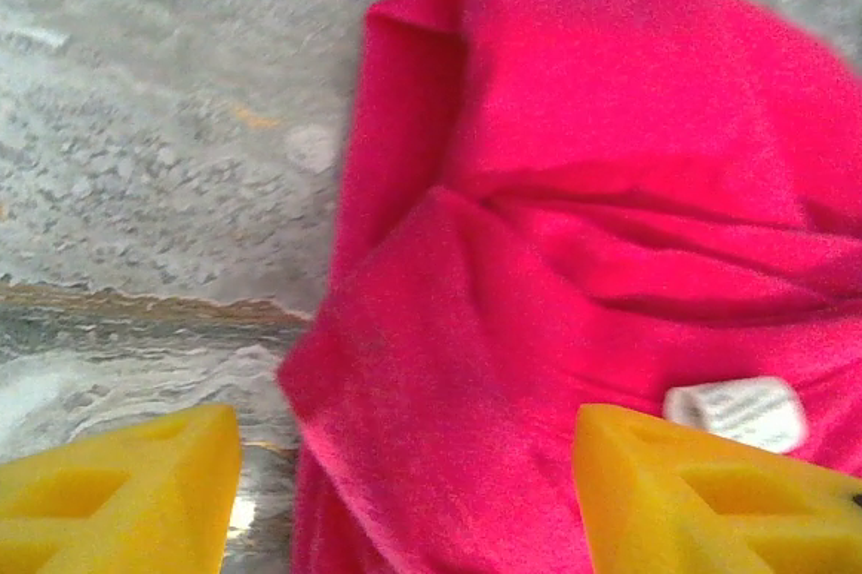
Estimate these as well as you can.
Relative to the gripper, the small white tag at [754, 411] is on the right.
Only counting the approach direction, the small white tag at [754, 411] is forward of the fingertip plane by 2 cm.
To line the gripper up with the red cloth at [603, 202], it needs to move 4 cm to the right.
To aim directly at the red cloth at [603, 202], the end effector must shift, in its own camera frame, up.
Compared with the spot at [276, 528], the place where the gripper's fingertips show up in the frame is higher.
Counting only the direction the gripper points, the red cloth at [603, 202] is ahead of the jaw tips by 5 cm.
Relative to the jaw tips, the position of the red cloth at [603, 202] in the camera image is higher.
